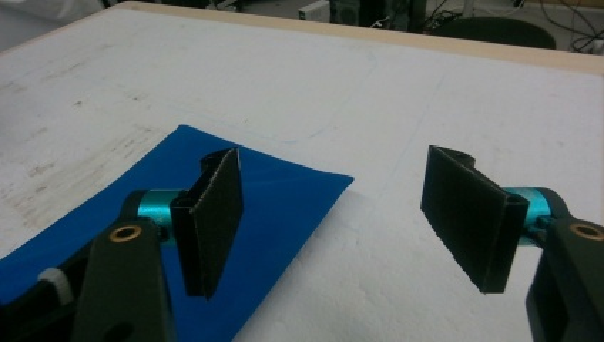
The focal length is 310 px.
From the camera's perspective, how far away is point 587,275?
0.176 ft

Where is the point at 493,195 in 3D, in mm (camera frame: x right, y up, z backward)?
(47, -6, -75)

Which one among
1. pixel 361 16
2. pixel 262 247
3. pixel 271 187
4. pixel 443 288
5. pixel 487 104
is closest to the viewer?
pixel 443 288

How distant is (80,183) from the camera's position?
10.35 inches

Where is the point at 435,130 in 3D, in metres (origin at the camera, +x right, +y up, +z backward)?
(0.111, 0.034, -0.256)

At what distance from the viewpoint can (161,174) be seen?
0.810 ft

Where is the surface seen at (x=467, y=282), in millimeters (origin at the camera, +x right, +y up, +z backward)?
(91, -61, -168)

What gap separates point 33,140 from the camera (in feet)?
1.062

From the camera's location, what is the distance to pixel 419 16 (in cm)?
161.8

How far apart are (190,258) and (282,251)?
0.399 ft

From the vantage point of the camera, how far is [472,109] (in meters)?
0.269

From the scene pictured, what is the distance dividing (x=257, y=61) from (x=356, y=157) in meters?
0.205

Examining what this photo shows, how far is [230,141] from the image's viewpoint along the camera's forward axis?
27.5 centimetres

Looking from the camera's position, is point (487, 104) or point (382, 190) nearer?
point (382, 190)

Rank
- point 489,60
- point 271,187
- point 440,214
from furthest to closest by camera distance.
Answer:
point 489,60 > point 271,187 > point 440,214

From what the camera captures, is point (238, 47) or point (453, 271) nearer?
point (453, 271)

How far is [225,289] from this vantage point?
0.179m

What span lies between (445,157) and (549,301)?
0.045 metres

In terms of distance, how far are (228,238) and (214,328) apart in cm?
9.4

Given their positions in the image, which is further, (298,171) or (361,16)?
(361,16)

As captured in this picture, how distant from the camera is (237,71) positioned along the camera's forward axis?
36.6 cm

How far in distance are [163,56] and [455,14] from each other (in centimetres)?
179.4

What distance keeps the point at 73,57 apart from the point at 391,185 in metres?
0.519
